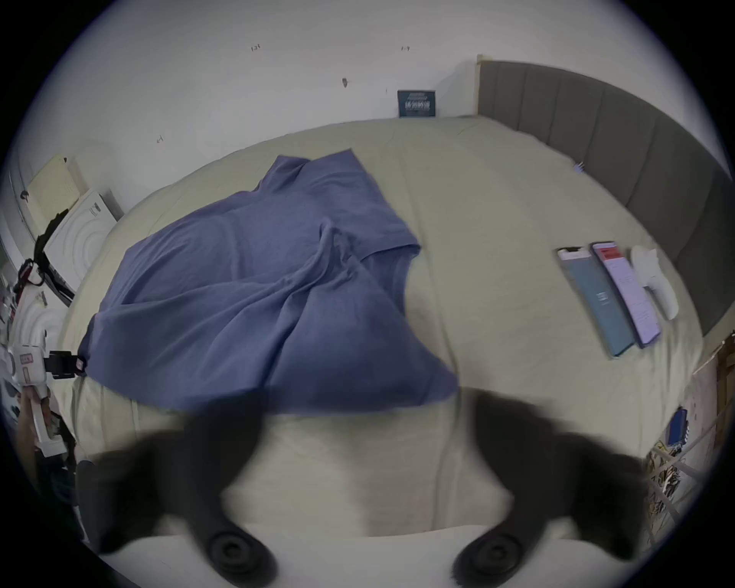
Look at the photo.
- Looking at this photo, would you say the spot at pixel (471, 377) is nearer to the camera than the spot at pixel (355, 458)? (Y/N)
- N
- What's the camera depth reading for the spot at pixel (469, 147)?
- 0.373 meters
- For my depth test, please say which of the spot at pixel (415, 483) and the spot at pixel (343, 136) is the farther object.
- the spot at pixel (343, 136)
- Along the viewing direction, how far away is the spot at pixel (378, 212)?
- 0.240 meters
- From where this photo was taken, how far away is the spot at pixel (352, 305)?
- 0.205 meters
